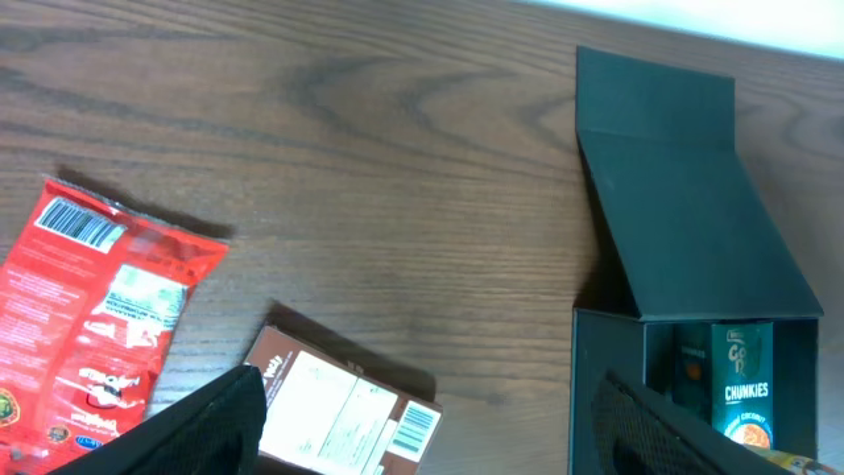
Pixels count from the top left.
Determine the axial distance between the fingertips and the red snack bag seen at 103,271. Report lengths in m.
Answer: around 0.148 m
Lateral offset, tool tip to the red snack bag seen at 103,271 (m)?
Answer: left 0.192 m
